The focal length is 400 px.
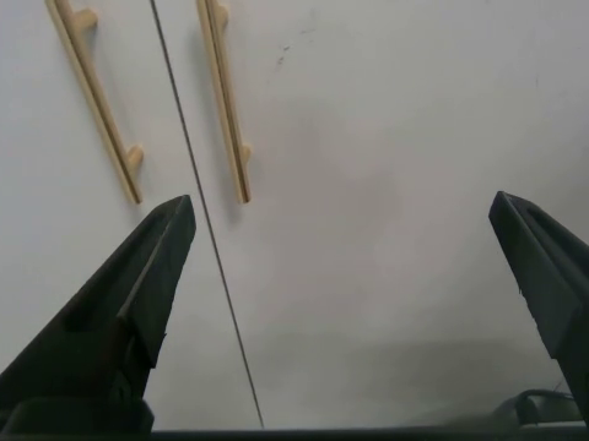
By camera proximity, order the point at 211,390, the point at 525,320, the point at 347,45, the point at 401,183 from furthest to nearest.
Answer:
the point at 211,390, the point at 525,320, the point at 401,183, the point at 347,45

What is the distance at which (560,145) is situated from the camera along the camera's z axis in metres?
0.269

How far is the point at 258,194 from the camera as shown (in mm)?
304

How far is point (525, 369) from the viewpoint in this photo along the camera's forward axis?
19.22 inches

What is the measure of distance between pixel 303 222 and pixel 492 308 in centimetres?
23.1

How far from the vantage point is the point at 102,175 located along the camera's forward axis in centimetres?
29.6

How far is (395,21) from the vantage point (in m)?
0.219

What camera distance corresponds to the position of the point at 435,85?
243 millimetres

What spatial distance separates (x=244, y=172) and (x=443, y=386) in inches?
16.88

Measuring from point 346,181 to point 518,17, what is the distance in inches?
5.73

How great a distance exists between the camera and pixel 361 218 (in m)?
0.320

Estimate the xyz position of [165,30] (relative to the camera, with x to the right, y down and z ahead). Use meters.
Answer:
(-0.072, -0.107, 0.226)

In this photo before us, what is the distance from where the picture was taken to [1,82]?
0.820ft

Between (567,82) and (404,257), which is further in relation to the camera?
(404,257)

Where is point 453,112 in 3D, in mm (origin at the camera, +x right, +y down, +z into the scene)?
(105, -71, 255)

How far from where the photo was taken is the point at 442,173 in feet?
0.943

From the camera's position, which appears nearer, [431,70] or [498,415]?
[431,70]

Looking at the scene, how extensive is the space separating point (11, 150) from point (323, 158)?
0.707ft

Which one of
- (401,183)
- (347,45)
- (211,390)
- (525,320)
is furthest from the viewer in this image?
(211,390)

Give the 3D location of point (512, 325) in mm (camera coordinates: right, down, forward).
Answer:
(240, 115, 420)

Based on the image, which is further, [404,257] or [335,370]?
[335,370]

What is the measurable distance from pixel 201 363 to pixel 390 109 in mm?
375

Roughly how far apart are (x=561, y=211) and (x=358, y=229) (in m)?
0.165
